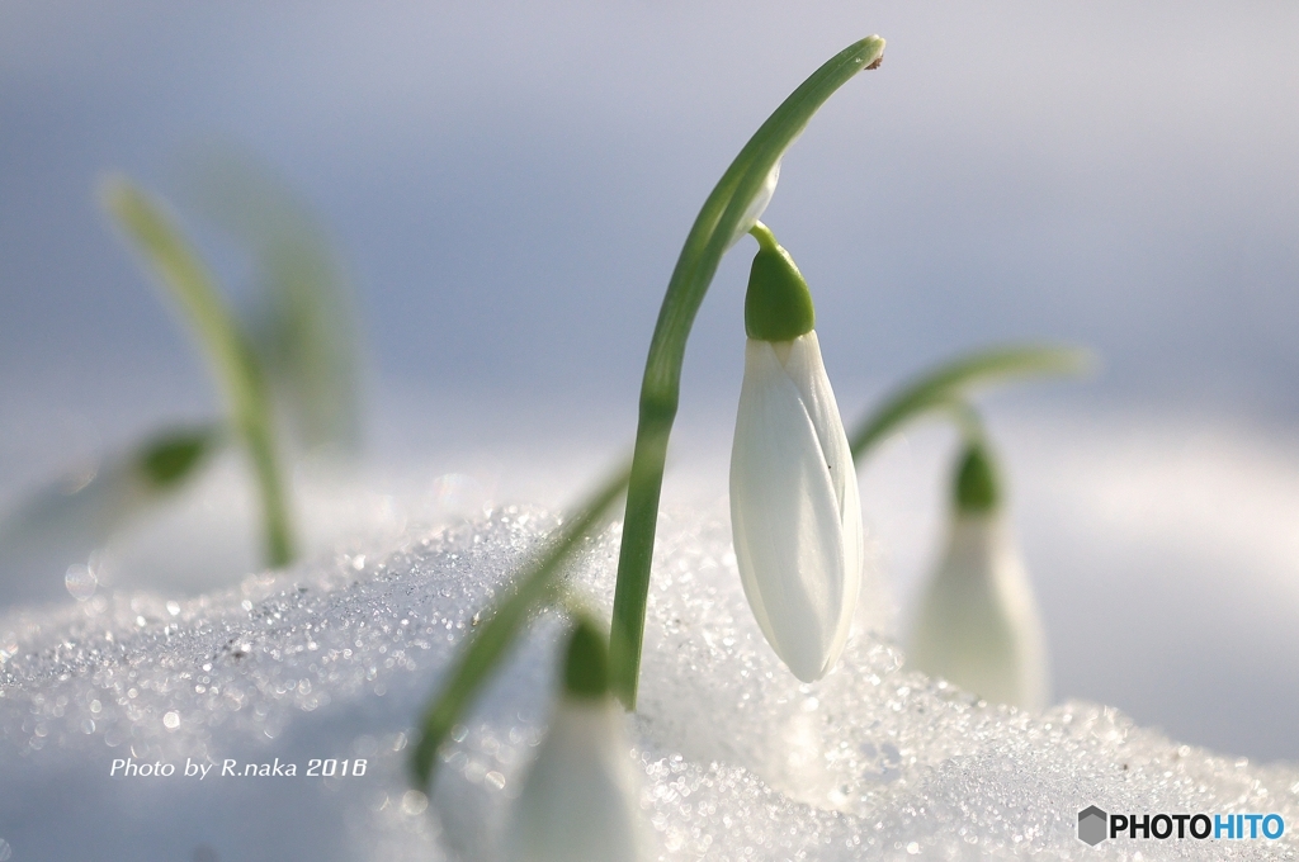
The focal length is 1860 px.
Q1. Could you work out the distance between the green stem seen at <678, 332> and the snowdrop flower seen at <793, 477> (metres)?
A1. 0.012 m

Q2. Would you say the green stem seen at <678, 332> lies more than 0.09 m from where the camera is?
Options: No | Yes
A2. Yes

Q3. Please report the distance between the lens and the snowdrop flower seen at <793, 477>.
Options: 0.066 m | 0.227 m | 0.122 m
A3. 0.122 m

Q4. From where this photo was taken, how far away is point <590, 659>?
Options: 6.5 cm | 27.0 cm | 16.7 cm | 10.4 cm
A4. 10.4 cm

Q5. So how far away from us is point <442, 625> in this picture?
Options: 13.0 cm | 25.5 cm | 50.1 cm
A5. 13.0 cm

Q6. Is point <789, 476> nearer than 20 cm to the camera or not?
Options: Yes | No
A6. Yes

